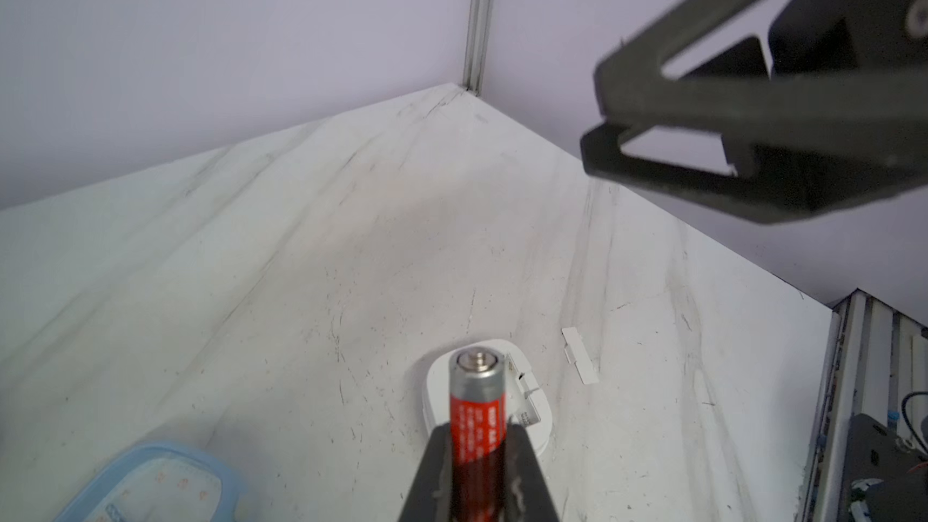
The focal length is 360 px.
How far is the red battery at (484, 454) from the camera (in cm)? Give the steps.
Real size: about 1.0 cm
Edge pixels: (452, 454), (503, 454)
Apparent size = 503 - 452 = 51 px
Distance = focal length * real size / apparent size = 360 * 1.0 / 51 = 7.1 cm
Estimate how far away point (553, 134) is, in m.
0.725
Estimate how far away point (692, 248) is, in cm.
50.8
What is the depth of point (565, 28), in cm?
62.9
